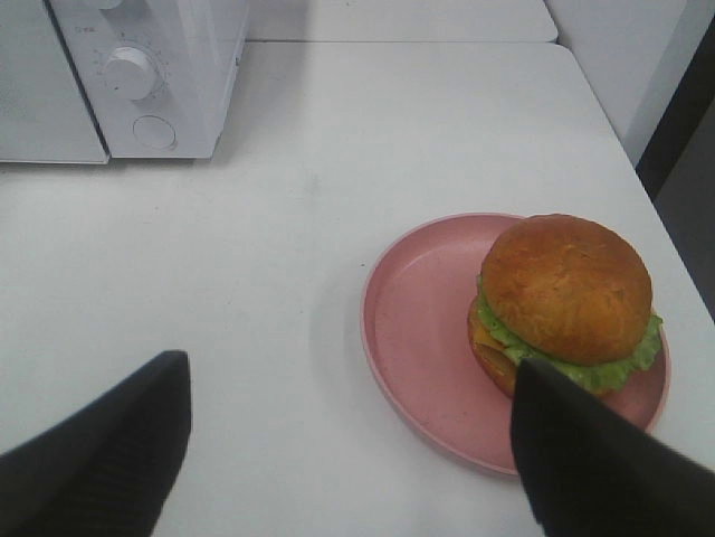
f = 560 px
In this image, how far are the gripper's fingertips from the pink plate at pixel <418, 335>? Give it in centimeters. 28.8cm
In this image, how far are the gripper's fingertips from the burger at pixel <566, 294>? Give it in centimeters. 23.6cm
